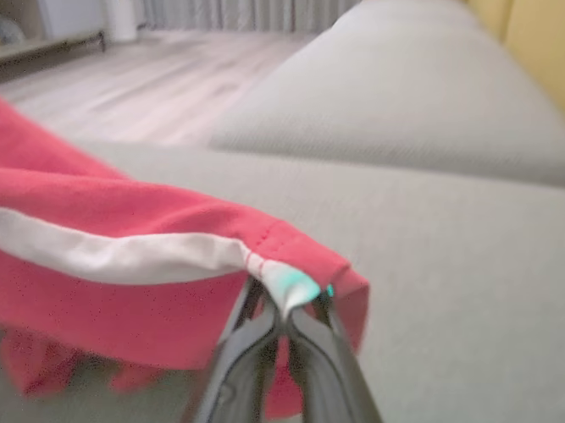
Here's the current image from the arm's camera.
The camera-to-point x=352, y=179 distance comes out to 382 mm.
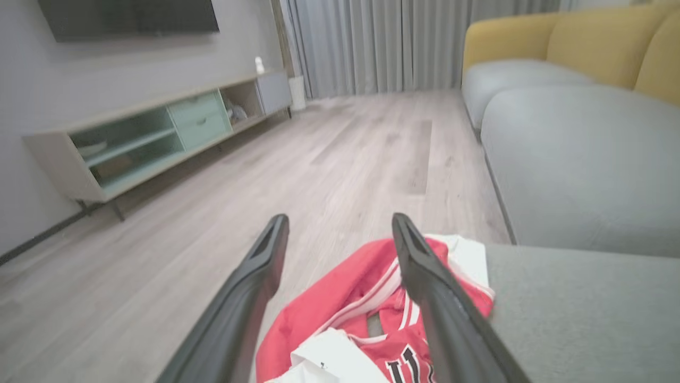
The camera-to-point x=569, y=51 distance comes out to 1636 mm.
